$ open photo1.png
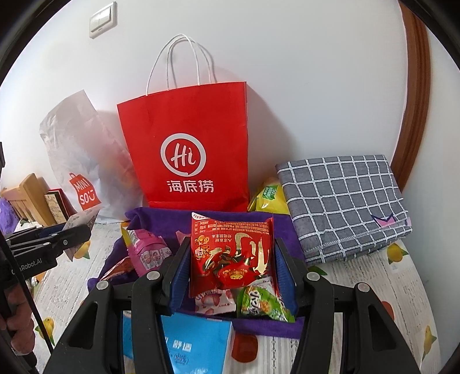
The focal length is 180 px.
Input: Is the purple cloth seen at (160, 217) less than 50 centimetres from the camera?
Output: yes
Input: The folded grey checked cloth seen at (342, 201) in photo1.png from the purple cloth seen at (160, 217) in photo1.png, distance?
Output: 39.1 centimetres
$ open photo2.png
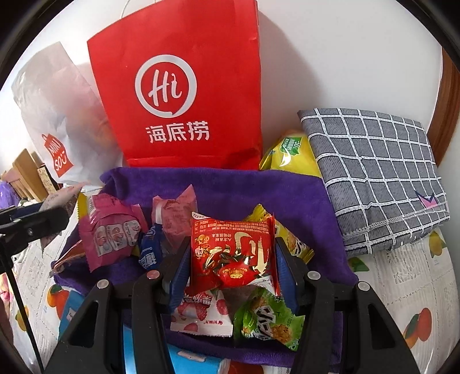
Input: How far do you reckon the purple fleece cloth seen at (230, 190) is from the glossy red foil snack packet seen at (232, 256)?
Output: 15.0 centimetres
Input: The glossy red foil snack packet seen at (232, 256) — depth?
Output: 9.4 centimetres
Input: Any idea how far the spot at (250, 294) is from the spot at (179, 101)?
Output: 20.8 centimetres
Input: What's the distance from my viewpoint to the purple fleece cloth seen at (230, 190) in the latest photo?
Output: 23.8 centimetres
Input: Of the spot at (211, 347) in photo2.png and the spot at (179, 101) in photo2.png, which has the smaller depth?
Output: the spot at (211, 347) in photo2.png
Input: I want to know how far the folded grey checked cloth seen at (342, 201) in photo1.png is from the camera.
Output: 32.3 centimetres
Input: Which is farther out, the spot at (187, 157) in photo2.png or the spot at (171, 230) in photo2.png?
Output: the spot at (187, 157) in photo2.png
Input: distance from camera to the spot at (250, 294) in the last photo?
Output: 11.4 centimetres
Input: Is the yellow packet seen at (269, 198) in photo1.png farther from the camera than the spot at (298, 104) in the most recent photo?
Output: yes
